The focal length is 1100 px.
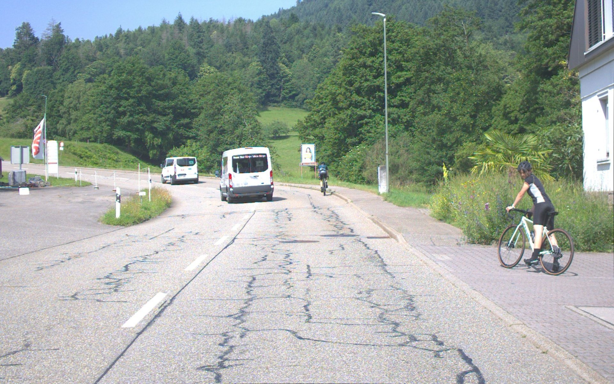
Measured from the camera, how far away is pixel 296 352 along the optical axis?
9066 mm

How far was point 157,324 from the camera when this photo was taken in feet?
35.4

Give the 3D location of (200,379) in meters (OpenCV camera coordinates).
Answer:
(-0.75, 1.38, 7.96)

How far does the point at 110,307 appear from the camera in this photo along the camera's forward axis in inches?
473

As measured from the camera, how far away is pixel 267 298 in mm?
12580

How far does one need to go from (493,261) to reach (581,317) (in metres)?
6.41

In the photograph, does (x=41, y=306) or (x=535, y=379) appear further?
(x=41, y=306)

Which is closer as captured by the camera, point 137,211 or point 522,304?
point 522,304

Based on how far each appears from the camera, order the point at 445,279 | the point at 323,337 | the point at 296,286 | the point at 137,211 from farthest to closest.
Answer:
1. the point at 137,211
2. the point at 445,279
3. the point at 296,286
4. the point at 323,337

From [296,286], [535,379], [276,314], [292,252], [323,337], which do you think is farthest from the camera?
[292,252]

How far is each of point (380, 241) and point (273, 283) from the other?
25.0 ft

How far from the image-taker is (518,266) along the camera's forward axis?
55.3ft

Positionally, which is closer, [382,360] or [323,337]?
[382,360]

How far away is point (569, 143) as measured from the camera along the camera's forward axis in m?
30.5

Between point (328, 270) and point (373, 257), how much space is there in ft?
7.83

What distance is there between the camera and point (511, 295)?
12779 mm

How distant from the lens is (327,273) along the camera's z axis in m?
15.4

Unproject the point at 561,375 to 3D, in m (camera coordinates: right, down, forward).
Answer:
(1.90, 1.38, 8.13)

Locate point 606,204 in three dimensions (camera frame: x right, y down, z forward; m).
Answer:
(6.03, 0.33, 21.94)

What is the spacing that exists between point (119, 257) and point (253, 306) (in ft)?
24.1

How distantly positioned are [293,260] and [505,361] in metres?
8.82

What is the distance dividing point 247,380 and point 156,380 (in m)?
0.65

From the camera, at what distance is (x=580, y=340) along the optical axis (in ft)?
31.1
